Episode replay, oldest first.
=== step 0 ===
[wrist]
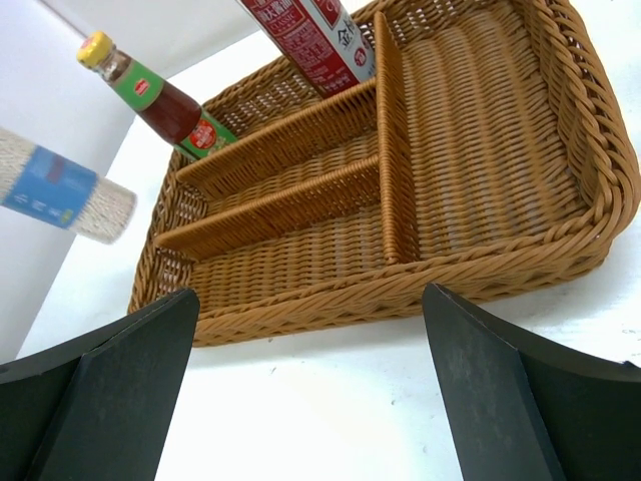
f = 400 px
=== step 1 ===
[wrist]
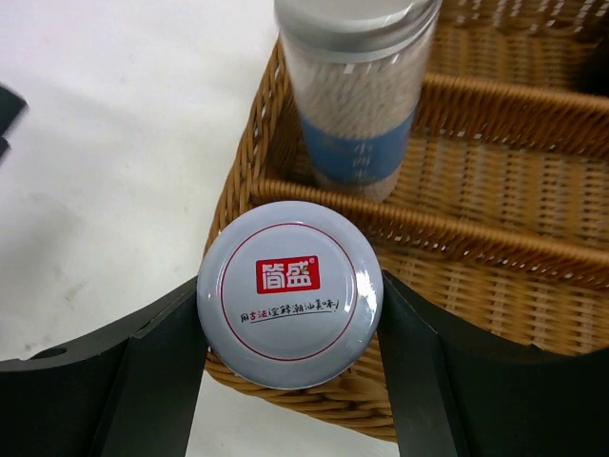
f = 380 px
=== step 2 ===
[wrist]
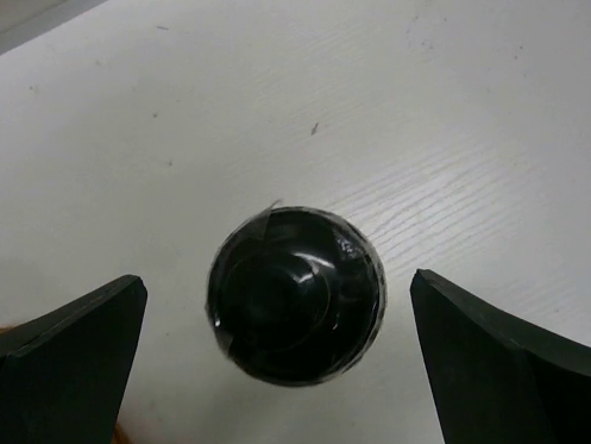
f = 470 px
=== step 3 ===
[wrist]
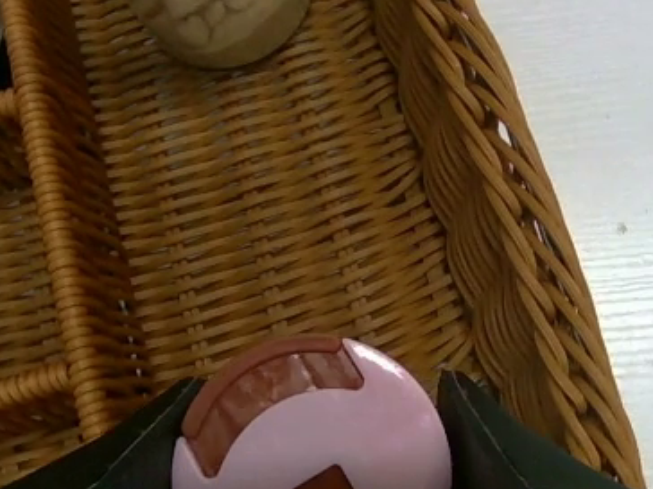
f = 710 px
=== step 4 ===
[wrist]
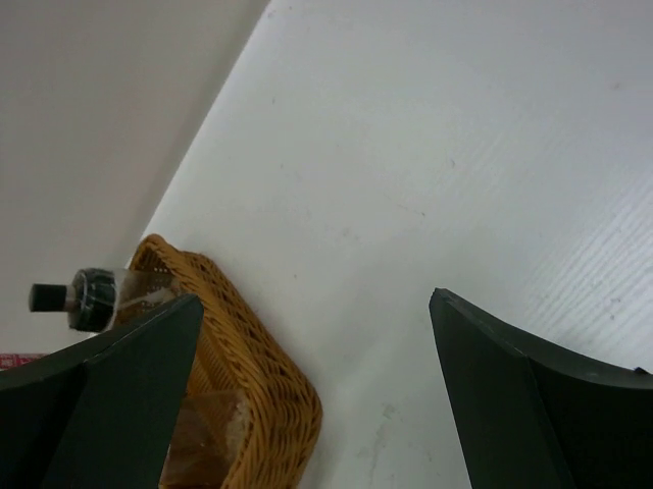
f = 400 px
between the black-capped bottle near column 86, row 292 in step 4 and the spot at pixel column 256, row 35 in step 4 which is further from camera the spot at pixel column 256, row 35 in step 4
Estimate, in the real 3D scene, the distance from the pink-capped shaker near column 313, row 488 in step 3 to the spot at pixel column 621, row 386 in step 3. around 15.3 cm
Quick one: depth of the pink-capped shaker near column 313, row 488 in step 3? around 11.1 cm
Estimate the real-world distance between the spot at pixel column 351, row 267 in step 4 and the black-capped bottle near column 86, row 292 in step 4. around 23.7 cm
